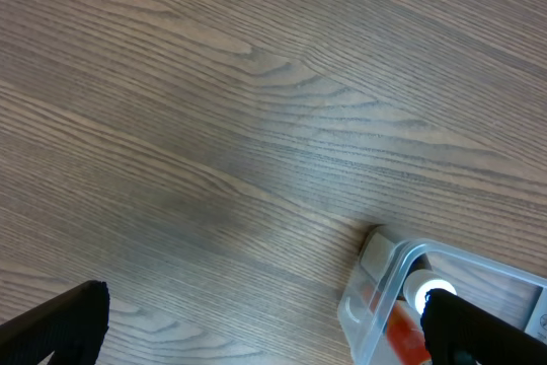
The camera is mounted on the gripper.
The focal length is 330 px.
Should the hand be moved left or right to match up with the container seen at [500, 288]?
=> right
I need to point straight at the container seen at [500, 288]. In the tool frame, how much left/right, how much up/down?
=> 25.2 centimetres right, 18.2 centimetres down
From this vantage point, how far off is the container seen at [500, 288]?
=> about 34.8 centimetres
